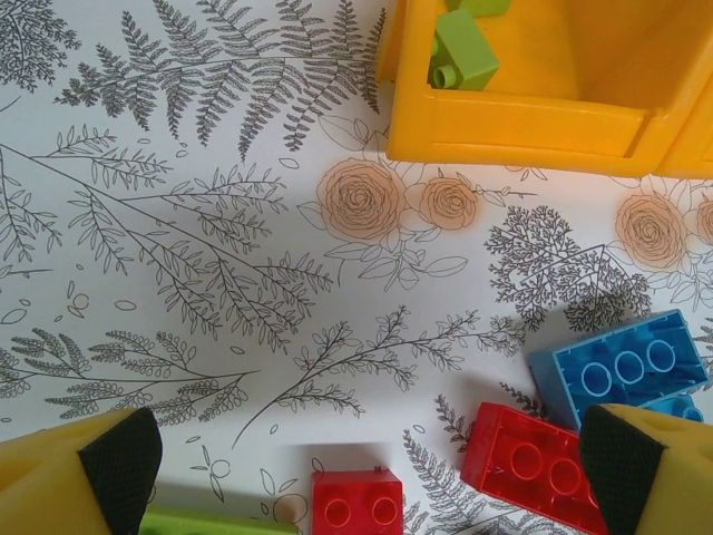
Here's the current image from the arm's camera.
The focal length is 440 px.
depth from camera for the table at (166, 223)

approximately 181 mm

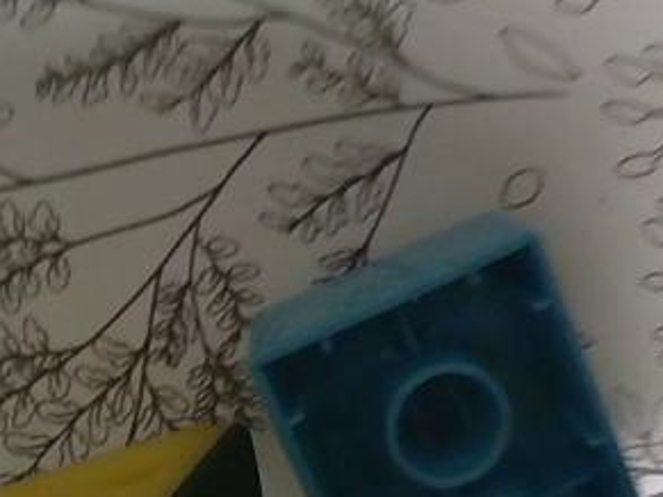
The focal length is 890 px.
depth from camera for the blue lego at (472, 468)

approximately 95 mm

